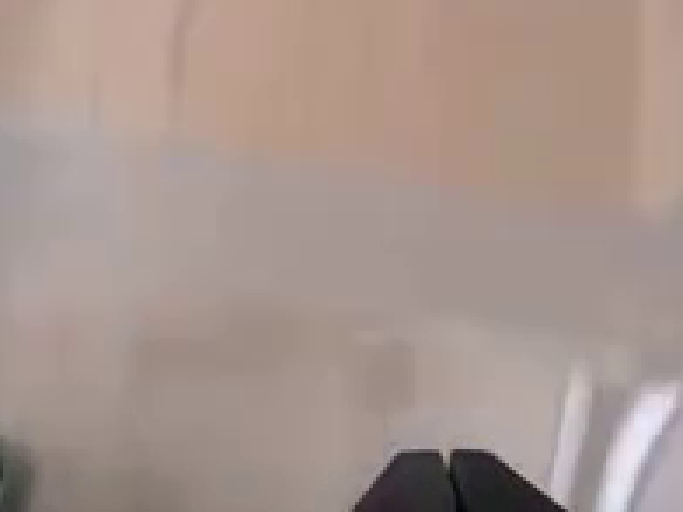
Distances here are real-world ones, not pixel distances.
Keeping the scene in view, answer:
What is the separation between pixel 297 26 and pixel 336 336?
0.07 metres

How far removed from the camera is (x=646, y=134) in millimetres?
199

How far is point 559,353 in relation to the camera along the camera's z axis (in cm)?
19.5

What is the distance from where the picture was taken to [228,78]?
23.5cm

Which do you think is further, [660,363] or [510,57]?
[510,57]

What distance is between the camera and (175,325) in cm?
22.4

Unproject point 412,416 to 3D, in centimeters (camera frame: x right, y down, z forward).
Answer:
(1.3, 2.9, 20.1)

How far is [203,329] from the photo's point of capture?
8.73 inches

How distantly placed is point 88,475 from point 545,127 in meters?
0.11

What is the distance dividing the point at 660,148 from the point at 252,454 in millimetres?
92

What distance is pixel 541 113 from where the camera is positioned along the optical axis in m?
0.21

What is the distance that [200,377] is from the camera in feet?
0.72

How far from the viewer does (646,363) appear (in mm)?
189

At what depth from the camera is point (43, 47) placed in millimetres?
256

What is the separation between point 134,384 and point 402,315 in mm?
57

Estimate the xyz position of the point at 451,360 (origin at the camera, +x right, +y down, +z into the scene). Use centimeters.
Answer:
(2.0, 1.9, 20.1)

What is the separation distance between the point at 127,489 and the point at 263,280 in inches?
1.91

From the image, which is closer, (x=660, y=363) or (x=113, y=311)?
(x=660, y=363)

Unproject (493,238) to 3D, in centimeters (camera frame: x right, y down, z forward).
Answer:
(2.7, -0.3, 20.5)

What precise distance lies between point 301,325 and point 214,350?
0.74 inches
